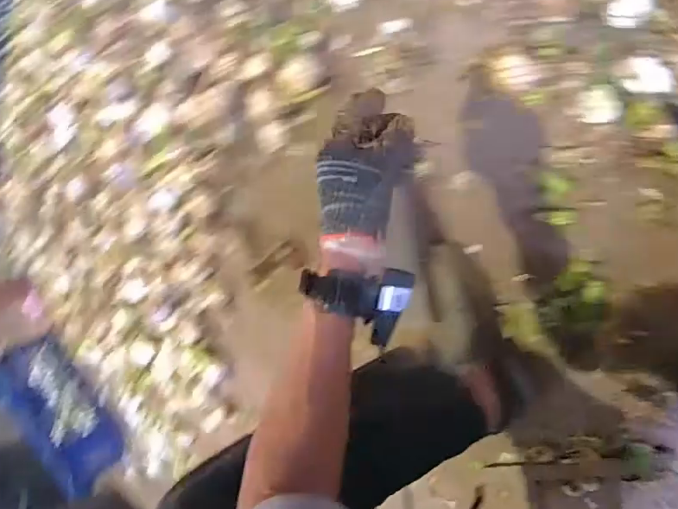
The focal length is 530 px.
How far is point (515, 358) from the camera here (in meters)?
0.671

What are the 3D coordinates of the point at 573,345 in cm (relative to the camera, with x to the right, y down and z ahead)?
(28.8, 11.8, 61.0)

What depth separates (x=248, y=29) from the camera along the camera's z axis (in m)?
0.683

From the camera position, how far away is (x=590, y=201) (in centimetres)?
53.3

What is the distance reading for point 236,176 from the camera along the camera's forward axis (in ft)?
2.719

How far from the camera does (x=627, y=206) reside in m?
0.508

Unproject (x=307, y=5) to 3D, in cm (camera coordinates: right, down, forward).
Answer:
(-5.5, -32.4, 65.2)

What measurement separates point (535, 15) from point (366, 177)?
26.9 centimetres

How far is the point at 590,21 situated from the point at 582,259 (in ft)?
0.886

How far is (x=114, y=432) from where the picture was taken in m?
1.621

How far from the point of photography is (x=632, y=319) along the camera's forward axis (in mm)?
550

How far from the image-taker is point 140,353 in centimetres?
117.8

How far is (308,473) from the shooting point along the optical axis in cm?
41.4

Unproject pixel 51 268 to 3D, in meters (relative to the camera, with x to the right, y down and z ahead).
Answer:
(-0.773, 0.049, 1.262)

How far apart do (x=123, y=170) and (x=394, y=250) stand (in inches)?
21.75
